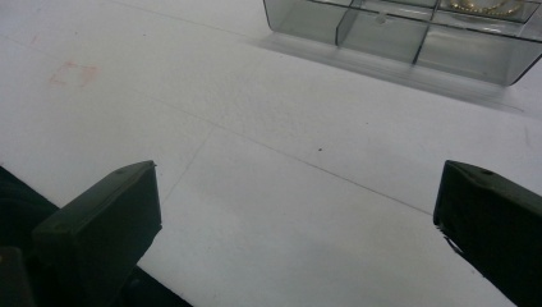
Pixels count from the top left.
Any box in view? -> yes
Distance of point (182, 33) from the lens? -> About 272mm.
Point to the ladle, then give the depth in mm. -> I don't see a ladle.
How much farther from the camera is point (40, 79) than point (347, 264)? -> Looks like 119mm.
